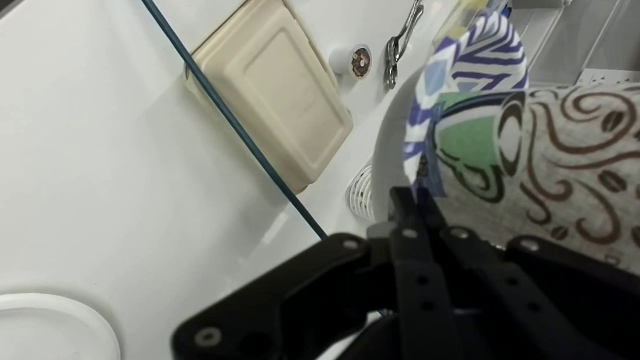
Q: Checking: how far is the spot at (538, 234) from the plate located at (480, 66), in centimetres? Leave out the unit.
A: 8.8
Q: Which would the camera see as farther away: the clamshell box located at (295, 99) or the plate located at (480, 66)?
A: clamshell box
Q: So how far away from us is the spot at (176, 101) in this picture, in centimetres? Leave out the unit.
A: 46.4
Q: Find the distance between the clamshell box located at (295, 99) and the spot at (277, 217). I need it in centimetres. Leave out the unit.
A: 19.9
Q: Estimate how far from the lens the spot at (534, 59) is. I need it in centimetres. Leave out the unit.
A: 88.1
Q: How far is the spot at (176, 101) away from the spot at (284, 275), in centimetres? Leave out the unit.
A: 40.2
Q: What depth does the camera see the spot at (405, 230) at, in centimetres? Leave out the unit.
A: 12.8
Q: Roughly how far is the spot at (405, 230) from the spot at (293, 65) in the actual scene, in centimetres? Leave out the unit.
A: 37.7
